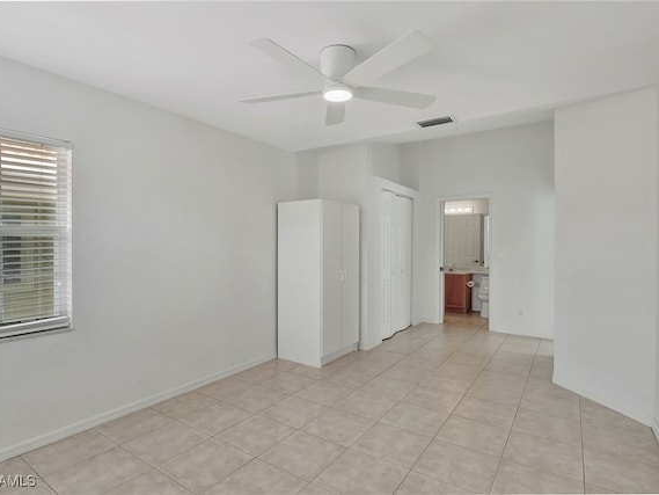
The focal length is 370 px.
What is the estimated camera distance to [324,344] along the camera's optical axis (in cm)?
423

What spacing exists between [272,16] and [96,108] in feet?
5.81

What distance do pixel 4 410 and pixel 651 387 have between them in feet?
15.2

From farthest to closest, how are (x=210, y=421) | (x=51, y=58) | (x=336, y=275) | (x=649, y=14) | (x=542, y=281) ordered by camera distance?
(x=542, y=281), (x=336, y=275), (x=210, y=421), (x=51, y=58), (x=649, y=14)

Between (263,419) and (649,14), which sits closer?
(649,14)

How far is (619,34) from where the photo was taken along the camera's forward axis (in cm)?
221

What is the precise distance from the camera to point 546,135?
5.19 meters

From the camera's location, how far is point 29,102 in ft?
8.39

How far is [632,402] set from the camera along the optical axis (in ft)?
9.77

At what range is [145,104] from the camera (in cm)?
321

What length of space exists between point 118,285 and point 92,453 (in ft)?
4.00

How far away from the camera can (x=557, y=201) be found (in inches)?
139

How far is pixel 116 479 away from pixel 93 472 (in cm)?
20

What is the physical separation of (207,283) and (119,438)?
1512mm

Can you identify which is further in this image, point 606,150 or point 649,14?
point 606,150

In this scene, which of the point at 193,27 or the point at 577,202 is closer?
the point at 193,27

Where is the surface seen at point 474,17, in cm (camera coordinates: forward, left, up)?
(203, -79, 125)

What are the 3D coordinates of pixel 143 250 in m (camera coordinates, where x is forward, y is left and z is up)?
(3.20, 1.62, -0.03)

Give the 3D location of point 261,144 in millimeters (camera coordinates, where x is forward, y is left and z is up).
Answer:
(4369, 810, 1221)

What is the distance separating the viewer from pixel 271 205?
450cm

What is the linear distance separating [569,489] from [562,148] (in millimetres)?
2806

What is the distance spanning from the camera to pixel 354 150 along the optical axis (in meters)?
4.87

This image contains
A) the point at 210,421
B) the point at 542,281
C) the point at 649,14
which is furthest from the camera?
the point at 542,281
